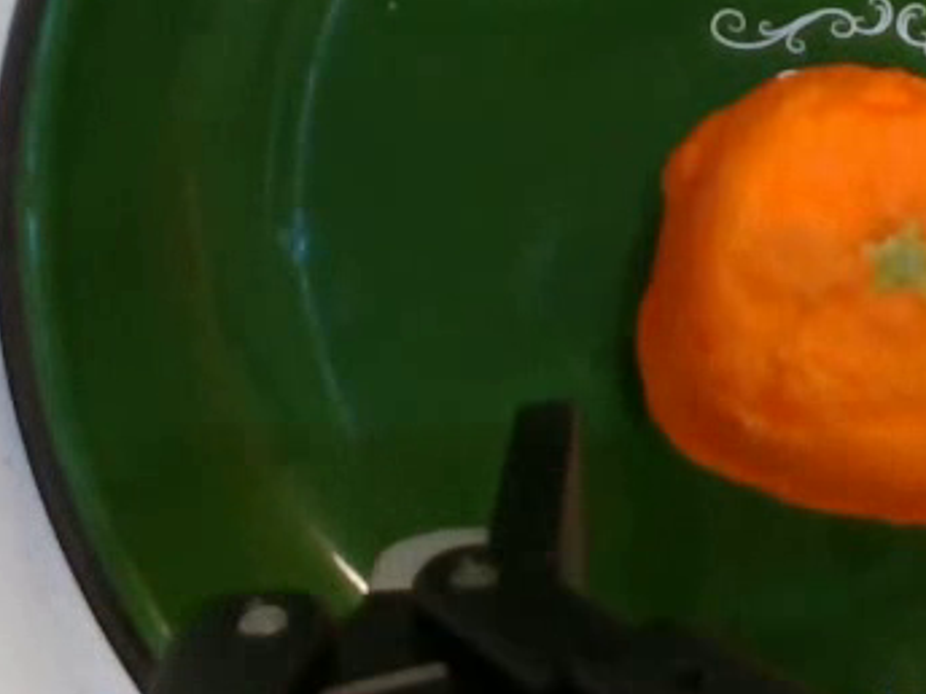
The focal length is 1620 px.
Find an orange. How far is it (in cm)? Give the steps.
Position in the image: (886, 310)
Edge pixels: (850, 512), (925, 80)
Size in pixels = √((925 − 850)² + (512 − 80)²) = 438 px
Actual size ≈ 5.5 cm
Distance from the camera = focal length × actual size / size in pixels = 1620 × 5.5 / 438 = 20.3 cm
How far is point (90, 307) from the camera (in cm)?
21.7
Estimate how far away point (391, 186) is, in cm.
24.1
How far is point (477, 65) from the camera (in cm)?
24.5
